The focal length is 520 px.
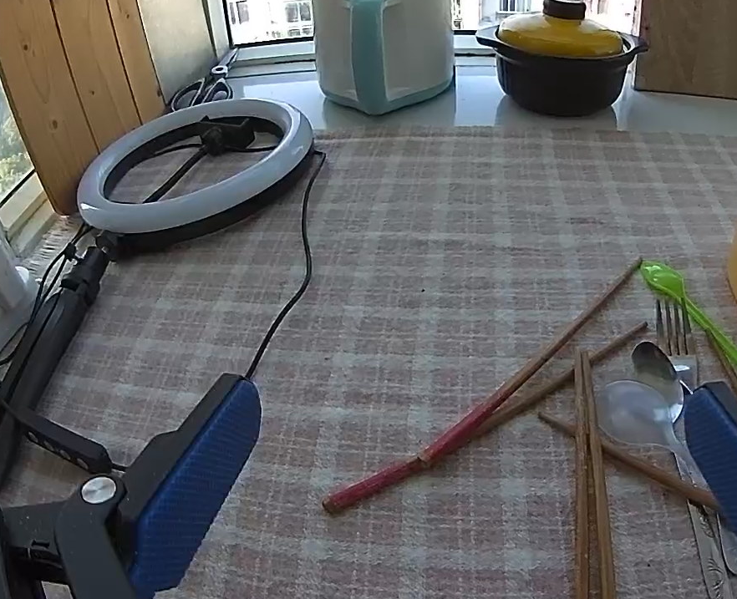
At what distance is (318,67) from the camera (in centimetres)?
56.6

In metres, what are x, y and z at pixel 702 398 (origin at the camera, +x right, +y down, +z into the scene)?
(0.068, 0.023, 0.090)

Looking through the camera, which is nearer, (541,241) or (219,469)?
(219,469)

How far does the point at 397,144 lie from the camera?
0.493 m

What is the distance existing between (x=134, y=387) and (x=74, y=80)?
354mm

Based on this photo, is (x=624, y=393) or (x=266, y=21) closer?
(x=624, y=393)

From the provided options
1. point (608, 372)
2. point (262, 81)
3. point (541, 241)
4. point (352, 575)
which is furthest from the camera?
point (262, 81)

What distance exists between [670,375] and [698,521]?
0.300 ft

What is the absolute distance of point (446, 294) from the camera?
13.50 inches

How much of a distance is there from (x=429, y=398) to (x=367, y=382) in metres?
0.038

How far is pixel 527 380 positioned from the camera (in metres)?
0.284

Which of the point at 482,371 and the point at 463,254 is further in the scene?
the point at 463,254

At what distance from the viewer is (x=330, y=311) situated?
34.5 cm

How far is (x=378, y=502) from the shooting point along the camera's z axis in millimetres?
246

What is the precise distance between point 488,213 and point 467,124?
164mm

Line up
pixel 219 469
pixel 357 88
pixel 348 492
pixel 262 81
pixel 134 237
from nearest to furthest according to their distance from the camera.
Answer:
pixel 219 469, pixel 348 492, pixel 134 237, pixel 357 88, pixel 262 81

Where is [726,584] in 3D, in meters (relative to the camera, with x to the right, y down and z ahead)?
(0.159, 0.145, 0.174)

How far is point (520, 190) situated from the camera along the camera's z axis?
416mm

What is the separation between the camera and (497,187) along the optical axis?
422 mm

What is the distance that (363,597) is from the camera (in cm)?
21.1

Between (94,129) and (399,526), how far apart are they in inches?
20.08

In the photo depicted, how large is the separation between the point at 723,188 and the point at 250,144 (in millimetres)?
482

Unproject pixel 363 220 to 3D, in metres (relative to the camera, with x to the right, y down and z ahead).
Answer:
(-0.004, -0.063, 0.410)
